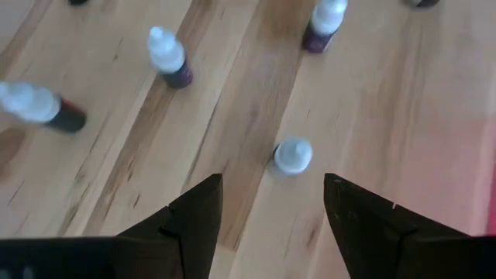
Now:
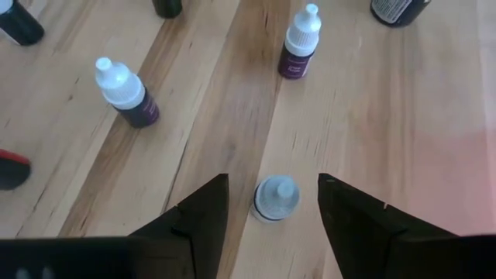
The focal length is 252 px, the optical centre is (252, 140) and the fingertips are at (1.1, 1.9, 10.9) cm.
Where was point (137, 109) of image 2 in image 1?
[177, 73]
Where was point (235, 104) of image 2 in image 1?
[259, 74]
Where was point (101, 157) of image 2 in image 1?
[143, 112]
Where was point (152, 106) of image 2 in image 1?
[188, 71]
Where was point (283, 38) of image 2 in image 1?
[309, 14]
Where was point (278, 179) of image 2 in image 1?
[295, 141]
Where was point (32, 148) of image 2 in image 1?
[86, 99]
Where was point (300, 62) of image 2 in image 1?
[323, 38]
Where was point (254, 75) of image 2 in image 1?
[279, 48]
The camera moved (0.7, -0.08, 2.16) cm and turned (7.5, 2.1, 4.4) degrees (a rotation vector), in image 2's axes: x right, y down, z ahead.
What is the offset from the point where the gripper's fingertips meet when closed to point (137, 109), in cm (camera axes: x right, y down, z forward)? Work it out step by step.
Match in image 1: (177, 73)
Lens distortion: small
Without the rotation = (177, 73) rotated by (-7.5, -2.1, -4.4) degrees = (165, 113)
Disparity in x = 165 - 137 = 28 px
Pixels from centre = 165 - 252 = -87 px
Depth = (focal length × move right - pixels from centre × move ahead) / disparity = (252 × 0.7 - (-87) × 2.16) / 28 = (176.4 - (-187.92)) / 28 = 364.32 / 28 = 13.0 cm
Right of the camera = (x - centre x) × depth / focal length = (137 - 252) × 13.0 / 252 = -5.9 cm
Down from the camera = (y - centre y) × depth / focal length = (109 - 140) × 13.0 / 252 = -1.6 cm
Offset = (right, down, depth) - fingertips = (-5.9, -1.6, 13.0) - (1.1, 1.9, 10.9) = (-7.0, -3.5, 2.1) cm
Would the fingertips close on that exact spot? no
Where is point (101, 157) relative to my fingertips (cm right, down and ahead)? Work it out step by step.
Match in image 1: (143, 112)
Lens distortion: small
Without the rotation = (143, 112) rotated by (-7.5, -2.1, -4.4) degrees = (132, 154)
Disparity in x = 132 - 101 = 31 px
Pixels from centre = 132 - 252 = -120 px
Depth = (focal length × move right - pixels from centre × move ahead) / disparity = (252 × 0.7 - (-120) × 2.16) / 31 = (176.4 - (-259.2)) / 31 = 435.6 / 31 = 14.1 cm
Right of the camera = (x - centre x) × depth / focal length = (101 - 252) × 14.1 / 252 = -8.4 cm
Down from the camera = (y - centre y) × depth / focal length = (157 - 140) × 14.1 / 252 = 1.0 cm
Offset = (right, down, depth) - fingertips = (-8.4, 1.0, 14.1) - (1.1, 1.9, 10.9) = (-9.5, -0.9, 3.2) cm
Would the fingertips close on that exact spot? no
